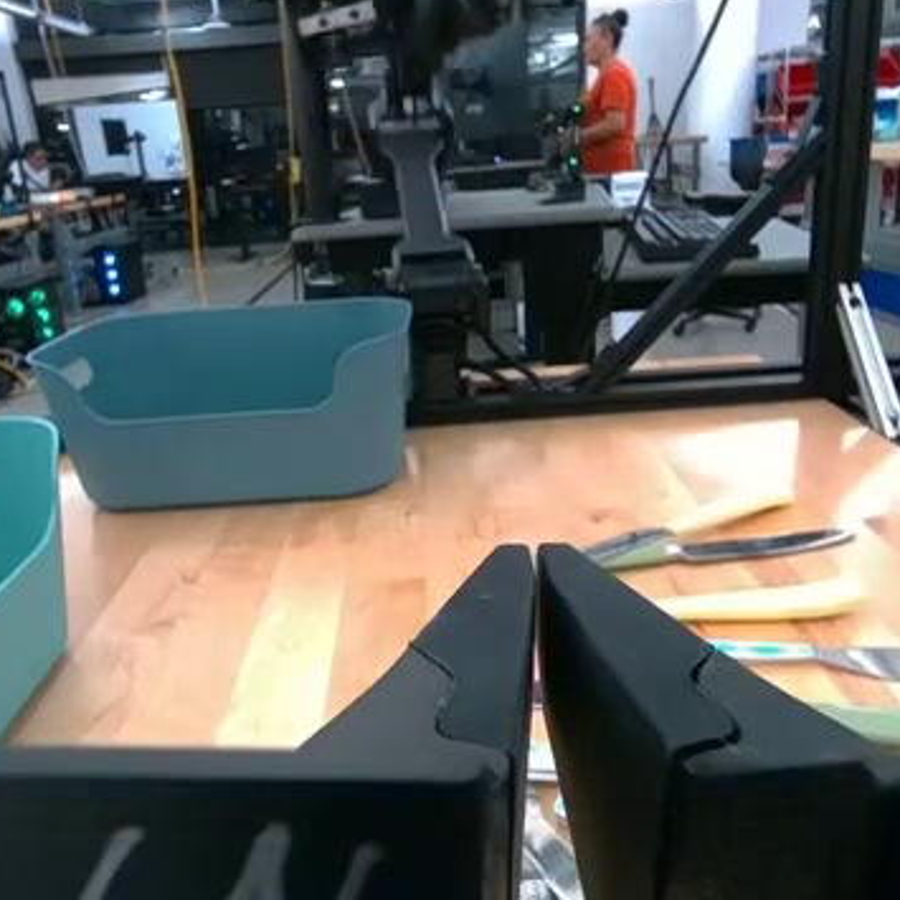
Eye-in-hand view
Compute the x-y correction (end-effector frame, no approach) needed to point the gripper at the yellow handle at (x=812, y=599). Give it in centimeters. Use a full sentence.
Depth aside, aligning with the yellow handle at (x=812, y=599) needs a move of 18.0 cm right and 17.2 cm down.
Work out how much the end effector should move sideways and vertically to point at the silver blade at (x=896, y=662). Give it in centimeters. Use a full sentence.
The alignment correction needed for the silver blade at (x=896, y=662) in the gripper's frame is 20.0 cm right and 17.6 cm down.
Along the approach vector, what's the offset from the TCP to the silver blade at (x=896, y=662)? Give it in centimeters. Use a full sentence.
Along where the gripper points, the separation between its tips and the silver blade at (x=896, y=662) is 24.2 cm.
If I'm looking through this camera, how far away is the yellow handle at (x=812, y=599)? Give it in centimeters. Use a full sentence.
From the viewpoint of this photo, the yellow handle at (x=812, y=599) is 44.5 cm away.
